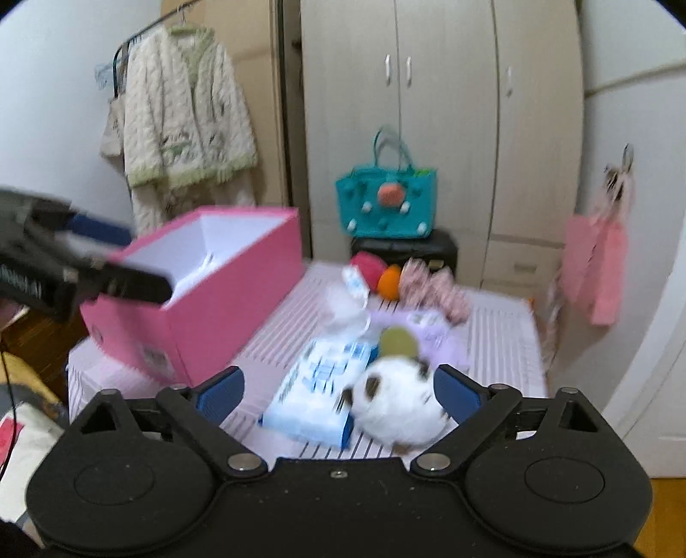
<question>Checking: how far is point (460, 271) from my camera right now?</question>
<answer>45.9 inches</answer>
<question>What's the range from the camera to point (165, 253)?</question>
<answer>17.9 inches</answer>
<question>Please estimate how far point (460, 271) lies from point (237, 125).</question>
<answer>40.3 inches</answer>
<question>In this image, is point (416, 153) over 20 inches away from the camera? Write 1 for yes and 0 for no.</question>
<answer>1</answer>
